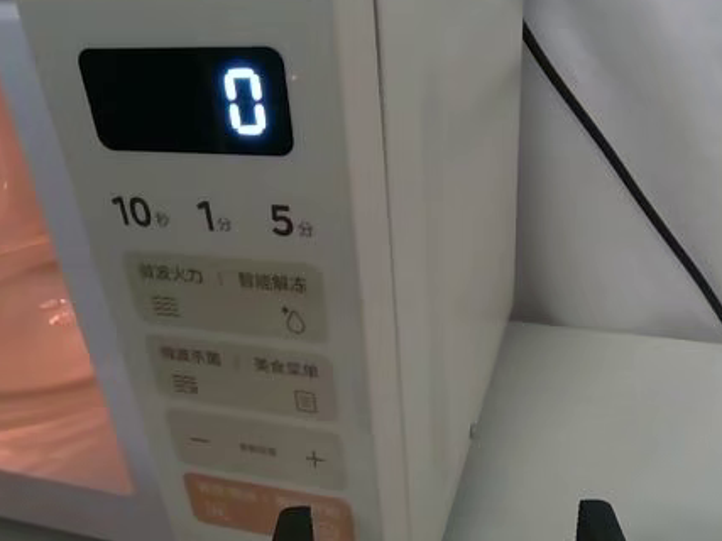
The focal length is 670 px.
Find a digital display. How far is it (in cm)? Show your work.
Pixel: (161, 100)
Opposite edges: (185, 48), (185, 151)
Span in pixels = 151 - 48 = 103 px
Actual span ≈ 2.4 cm
Distance from the camera = focal length * actual span / span in pixels = 670 * 2.4 / 103 = 15.6 cm
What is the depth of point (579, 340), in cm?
46.7
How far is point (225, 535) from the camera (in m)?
0.230
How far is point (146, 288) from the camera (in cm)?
18.5
